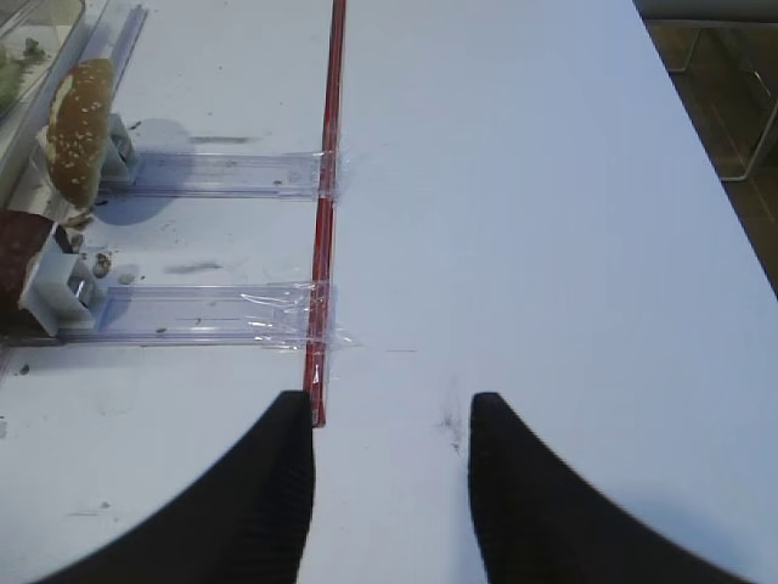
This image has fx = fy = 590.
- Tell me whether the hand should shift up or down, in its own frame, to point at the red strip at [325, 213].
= down
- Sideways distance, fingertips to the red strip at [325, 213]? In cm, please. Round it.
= 4 left
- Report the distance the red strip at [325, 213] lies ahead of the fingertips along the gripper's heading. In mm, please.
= 270
